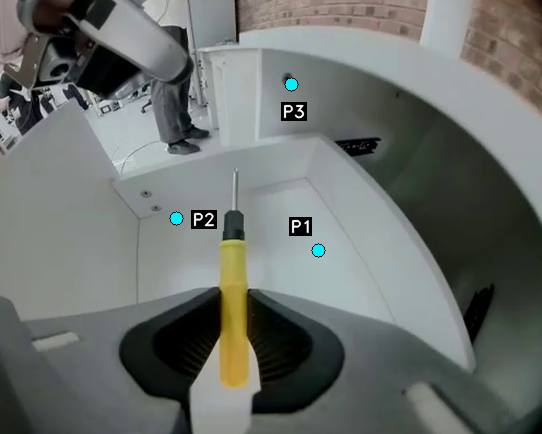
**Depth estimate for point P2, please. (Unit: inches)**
The depth at point P2 is 8.0 in.

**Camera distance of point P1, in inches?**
From the lens, point P1 is about 8.2 in away.

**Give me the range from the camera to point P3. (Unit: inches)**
The camera sees point P3 at a depth of 6.9 in.

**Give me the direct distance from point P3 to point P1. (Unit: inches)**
Between point P3 and point P1, the distance is 8.3 in.

